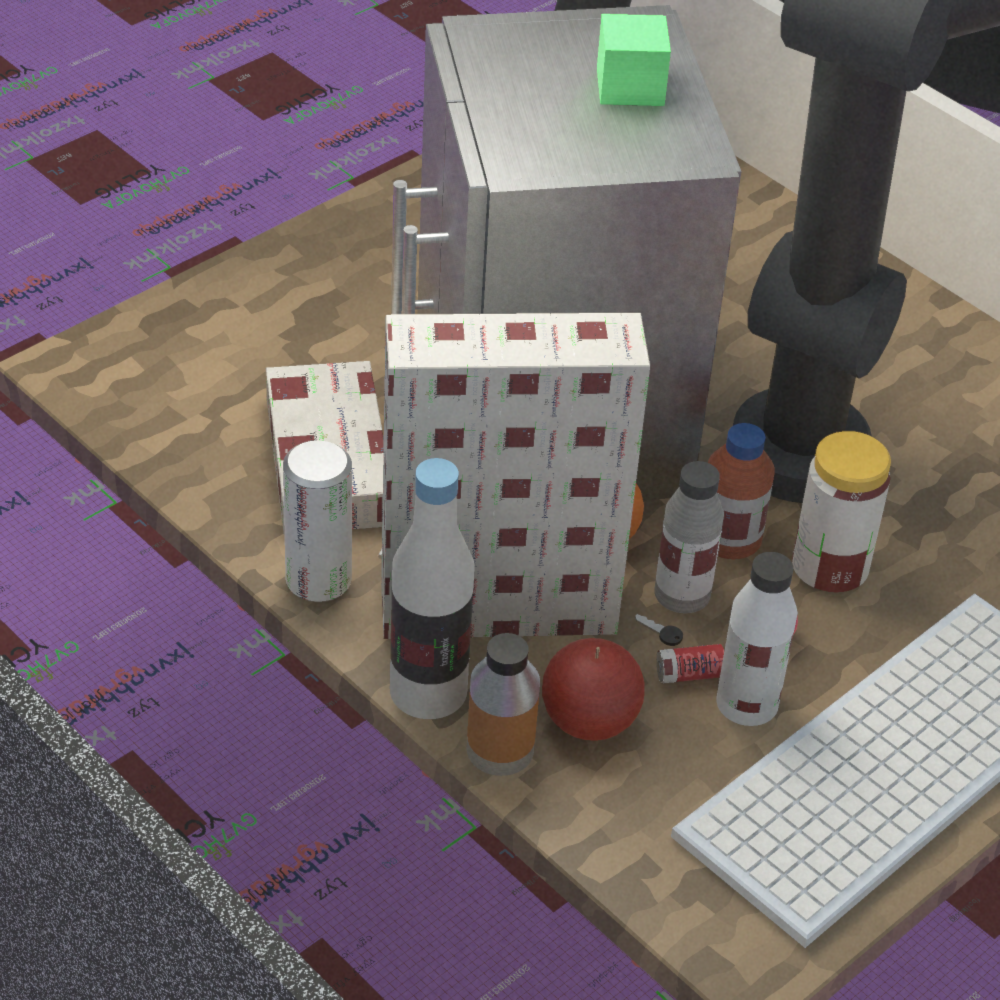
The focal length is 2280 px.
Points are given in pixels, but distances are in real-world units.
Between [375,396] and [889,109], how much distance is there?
20.38 inches

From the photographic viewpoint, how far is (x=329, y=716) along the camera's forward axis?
2.537 meters

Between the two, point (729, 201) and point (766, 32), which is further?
point (766, 32)

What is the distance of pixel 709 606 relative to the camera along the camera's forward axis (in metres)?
1.838

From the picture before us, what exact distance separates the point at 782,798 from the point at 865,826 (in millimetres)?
63

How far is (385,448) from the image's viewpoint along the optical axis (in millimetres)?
1689

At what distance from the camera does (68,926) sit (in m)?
1.570

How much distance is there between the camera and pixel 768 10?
2157 mm

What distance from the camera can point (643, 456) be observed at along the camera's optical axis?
74.26 inches

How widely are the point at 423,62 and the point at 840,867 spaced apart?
209.3 cm

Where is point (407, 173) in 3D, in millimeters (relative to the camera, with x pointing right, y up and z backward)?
(-91, 320, -2238)

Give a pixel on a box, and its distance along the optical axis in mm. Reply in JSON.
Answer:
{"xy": [521, 457], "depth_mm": 1668}

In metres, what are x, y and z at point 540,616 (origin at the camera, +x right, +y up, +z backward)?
(0.032, -0.091, -1.789)

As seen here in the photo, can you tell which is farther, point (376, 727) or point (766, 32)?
point (766, 32)

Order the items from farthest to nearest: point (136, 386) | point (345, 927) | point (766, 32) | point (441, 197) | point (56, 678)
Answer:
point (56, 678) > point (345, 927) > point (766, 32) > point (136, 386) > point (441, 197)

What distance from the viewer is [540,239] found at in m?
1.708

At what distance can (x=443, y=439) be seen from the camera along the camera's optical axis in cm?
165.0
